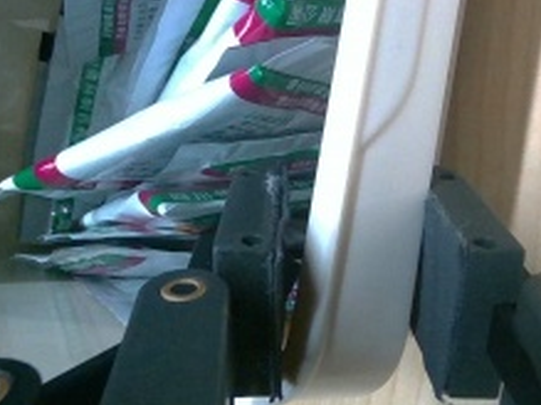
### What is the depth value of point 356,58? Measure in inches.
3.5

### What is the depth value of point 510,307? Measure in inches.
2.8

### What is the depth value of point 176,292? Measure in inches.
2.9

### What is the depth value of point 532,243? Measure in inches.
4.5

